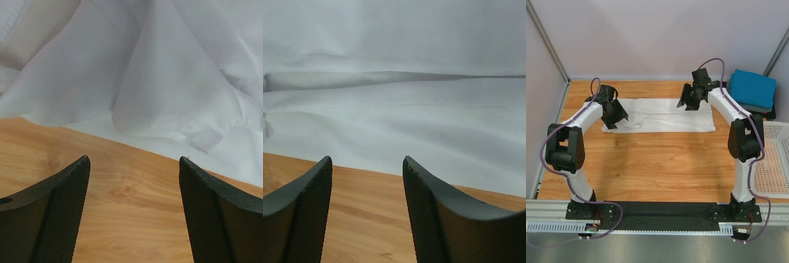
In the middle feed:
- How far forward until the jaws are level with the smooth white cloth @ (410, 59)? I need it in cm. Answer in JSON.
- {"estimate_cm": 10.6}
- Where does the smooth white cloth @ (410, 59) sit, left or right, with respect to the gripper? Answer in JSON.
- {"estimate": "right"}
